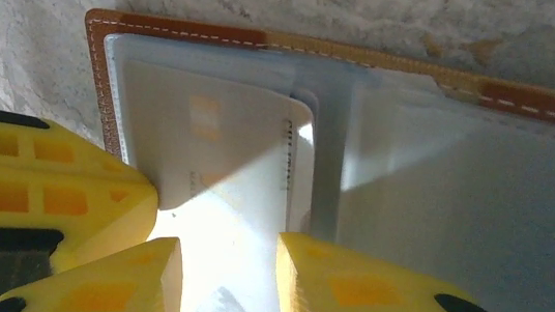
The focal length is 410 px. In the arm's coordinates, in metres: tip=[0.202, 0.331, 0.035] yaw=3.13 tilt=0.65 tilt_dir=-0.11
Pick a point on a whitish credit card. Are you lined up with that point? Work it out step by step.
Whitish credit card: at (203, 142)
Spot straight below the gripper: (252, 231)
Gap right in the picture ≈ -0.013 m
Gap up in the picture ≈ 0.020 m
Picture right, in the arm's axes = (cos(yaw), sin(yaw)) = (cos(3.13), sin(3.13)) = (-1.000, 0.012)
Picture up, in the arm's axes = (-sin(yaw), cos(yaw)) = (-0.012, -1.000)
Move = gap right * picture right + gap up * picture up = -0.013 * (-1.000, 0.012) + 0.020 * (-0.012, -1.000) = (0.013, -0.020) m
New position = tip + move = (0.202, 0.331) + (0.013, -0.020) = (0.215, 0.311) m
Length of the move = sqrt(0.013^2 + (-0.020)^2) = 0.024 m
Lined up (within 0.02 m)? 0.024 >= 0.02, so no
